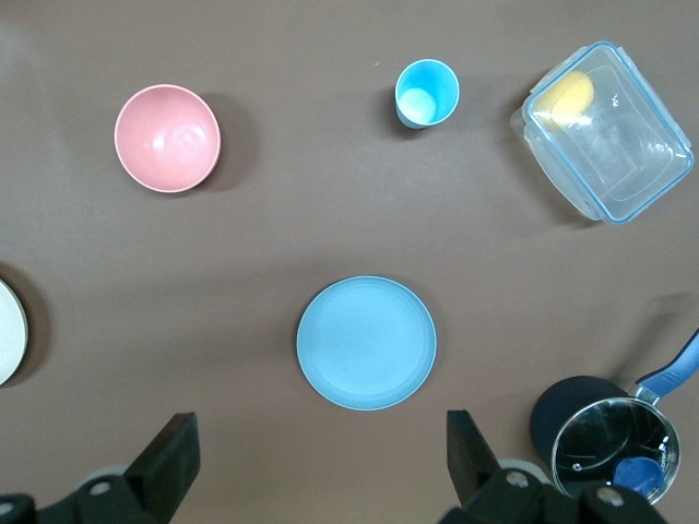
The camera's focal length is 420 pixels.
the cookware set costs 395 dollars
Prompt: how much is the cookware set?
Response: the cookware set costs 395 dollars.

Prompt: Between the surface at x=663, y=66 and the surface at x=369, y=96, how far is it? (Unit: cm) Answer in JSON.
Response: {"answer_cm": 40.2}

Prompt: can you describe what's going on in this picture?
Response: it's a view from above of some kitchen things spread out on a plain brownish-grey surface, including a bowl, a cup, a plate, a see-through container with something yellow in it and a dark pot with a lid. a round white item is cut off at the left edge. dark gripper fingers poke in from the bottom.

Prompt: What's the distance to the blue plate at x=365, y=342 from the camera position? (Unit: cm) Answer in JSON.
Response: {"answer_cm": 62.1}

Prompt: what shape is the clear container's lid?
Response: rectangular with rounded corners

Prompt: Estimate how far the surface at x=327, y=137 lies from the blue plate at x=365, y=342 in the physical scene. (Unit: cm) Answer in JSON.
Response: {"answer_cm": 29.8}

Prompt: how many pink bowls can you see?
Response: just one

